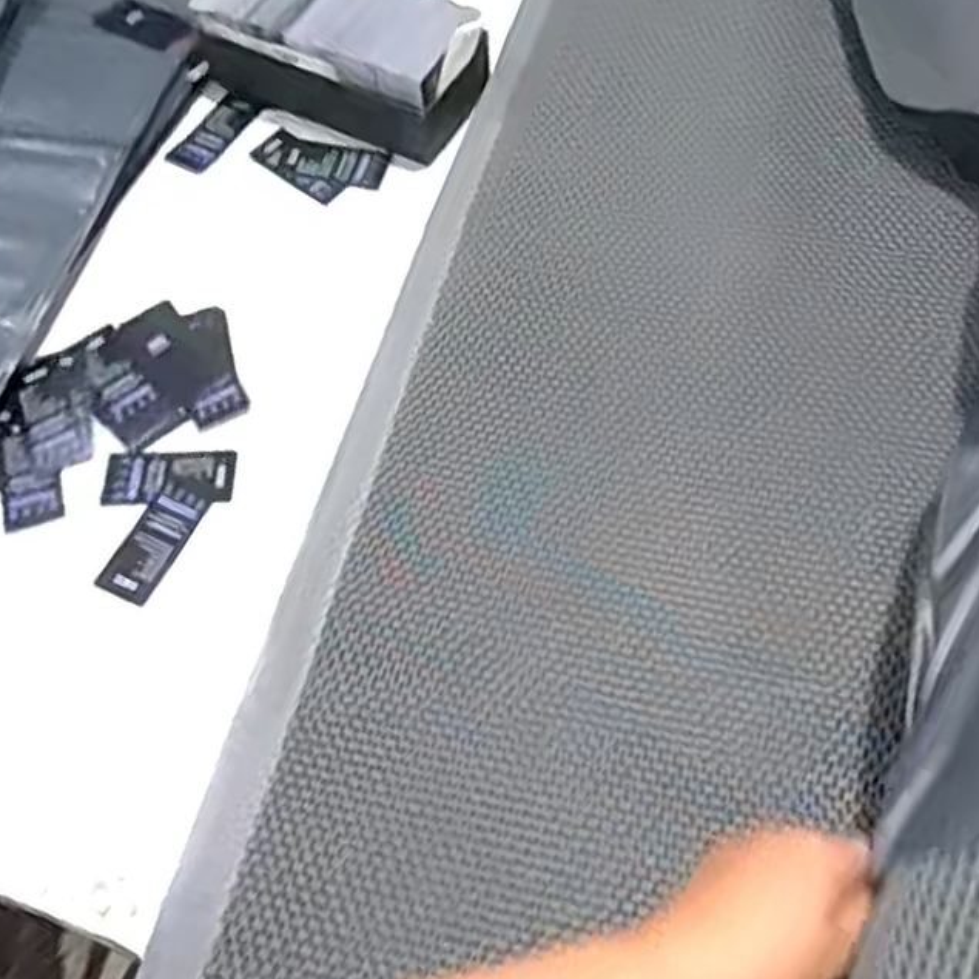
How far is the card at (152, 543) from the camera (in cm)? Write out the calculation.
Edge pixels: (195, 482), (116, 598)
True size ≈ 9.2 cm
Size in the image = √((195 - 116)² + (598 - 482)²) = 140 px
Focal length ≈ 1090 px
Depth = focal length · true size / size in the image = 1090 · 9.2 / 140 = 71.6 cm
